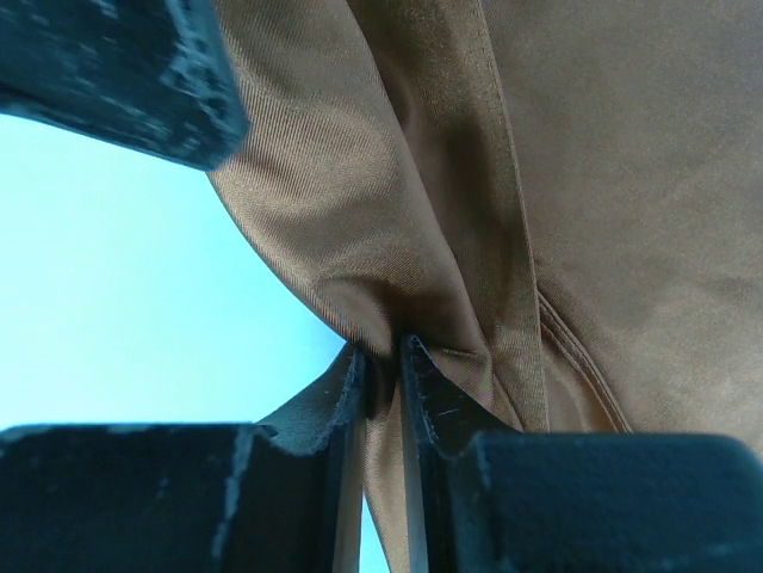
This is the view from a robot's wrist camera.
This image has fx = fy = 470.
end effector lateral offset to the cloth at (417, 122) (inches): right: 0.5
